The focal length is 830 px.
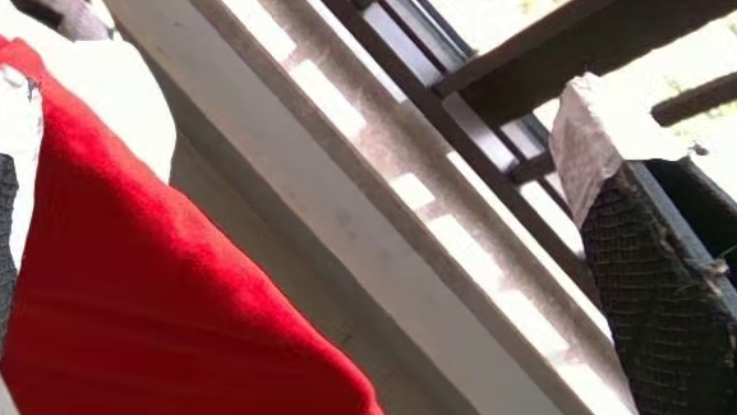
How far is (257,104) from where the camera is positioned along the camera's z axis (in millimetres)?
949

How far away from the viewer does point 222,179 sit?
111.2cm

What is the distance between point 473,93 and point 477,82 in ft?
0.059

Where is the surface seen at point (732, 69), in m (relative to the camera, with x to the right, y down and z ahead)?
(0.317, -0.124, 0.777)

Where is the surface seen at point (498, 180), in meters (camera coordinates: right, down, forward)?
(0.138, -0.032, 0.937)

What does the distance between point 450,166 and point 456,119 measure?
6.7 centimetres

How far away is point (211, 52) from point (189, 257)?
0.780 meters

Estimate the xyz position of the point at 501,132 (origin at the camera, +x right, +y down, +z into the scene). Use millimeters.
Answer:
(144, -86, 949)

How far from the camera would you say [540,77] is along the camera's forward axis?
858mm

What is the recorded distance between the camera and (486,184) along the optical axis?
3.112 ft

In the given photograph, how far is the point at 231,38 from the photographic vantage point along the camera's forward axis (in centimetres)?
89.1

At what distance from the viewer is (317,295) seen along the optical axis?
1128 mm

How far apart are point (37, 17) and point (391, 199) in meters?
0.422

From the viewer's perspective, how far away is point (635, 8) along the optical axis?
758mm

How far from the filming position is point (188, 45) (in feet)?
3.104

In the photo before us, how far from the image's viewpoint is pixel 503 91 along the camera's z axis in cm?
89.2
